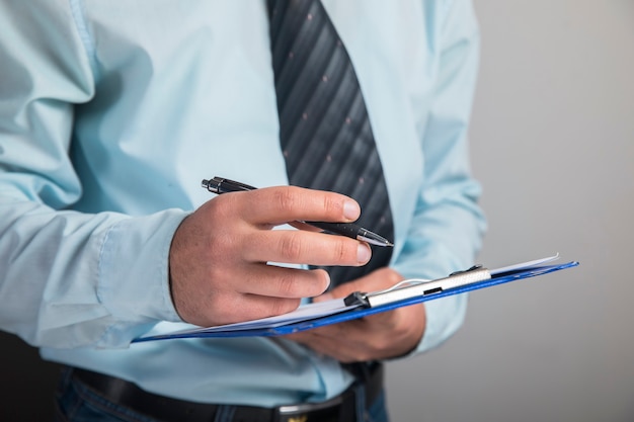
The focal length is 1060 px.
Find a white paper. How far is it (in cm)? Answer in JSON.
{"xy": [327, 306], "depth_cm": 78.4}
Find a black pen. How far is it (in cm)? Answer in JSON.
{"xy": [328, 227], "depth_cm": 74.8}
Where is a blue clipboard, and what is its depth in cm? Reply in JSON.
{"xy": [364, 310], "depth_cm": 70.3}
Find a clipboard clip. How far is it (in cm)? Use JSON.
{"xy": [417, 287], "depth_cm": 70.9}
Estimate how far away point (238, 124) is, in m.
1.003
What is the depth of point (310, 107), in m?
1.013
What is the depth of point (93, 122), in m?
0.990
